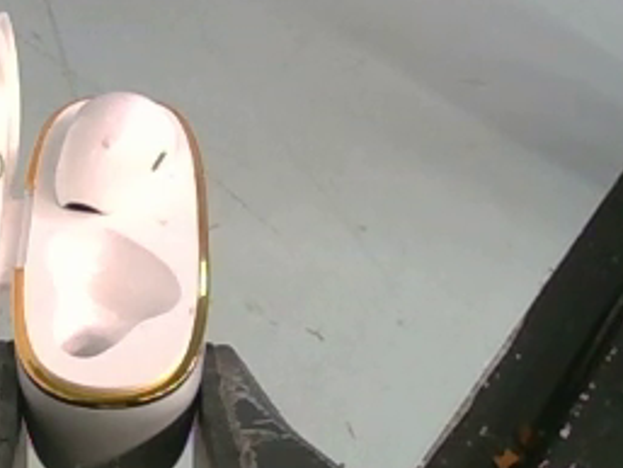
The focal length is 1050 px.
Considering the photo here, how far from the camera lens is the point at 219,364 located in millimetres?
133

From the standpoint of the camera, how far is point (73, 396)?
0.367 ft

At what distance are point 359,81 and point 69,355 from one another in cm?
38.6

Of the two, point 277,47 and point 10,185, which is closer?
point 10,185

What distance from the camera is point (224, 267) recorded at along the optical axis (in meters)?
0.398

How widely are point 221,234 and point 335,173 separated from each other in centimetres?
6.5

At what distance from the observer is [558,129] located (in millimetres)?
515

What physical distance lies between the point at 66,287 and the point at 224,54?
1.182 ft

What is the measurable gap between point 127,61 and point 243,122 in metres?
0.057

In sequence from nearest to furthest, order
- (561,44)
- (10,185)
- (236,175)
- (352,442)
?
1. (10,185)
2. (352,442)
3. (236,175)
4. (561,44)

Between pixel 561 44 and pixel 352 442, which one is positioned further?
pixel 561 44

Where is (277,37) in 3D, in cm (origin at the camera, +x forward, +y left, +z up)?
(48.9, 1.8, 9.1)

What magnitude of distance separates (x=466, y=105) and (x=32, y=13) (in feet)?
0.671

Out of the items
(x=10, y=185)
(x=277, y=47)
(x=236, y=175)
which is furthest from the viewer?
(x=277, y=47)

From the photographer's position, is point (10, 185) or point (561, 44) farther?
point (561, 44)

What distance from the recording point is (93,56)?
1.452ft

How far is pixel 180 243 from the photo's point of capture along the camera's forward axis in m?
0.126

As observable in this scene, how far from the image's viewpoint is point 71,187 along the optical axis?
0.127 meters

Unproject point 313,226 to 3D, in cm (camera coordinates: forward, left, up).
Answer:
(42.7, 0.1, 0.3)

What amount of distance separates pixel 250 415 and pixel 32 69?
13.51 inches

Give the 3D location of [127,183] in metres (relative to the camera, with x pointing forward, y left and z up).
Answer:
(0.128, 0.023, 0.006)

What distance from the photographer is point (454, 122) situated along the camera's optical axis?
0.493m

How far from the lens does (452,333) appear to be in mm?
417
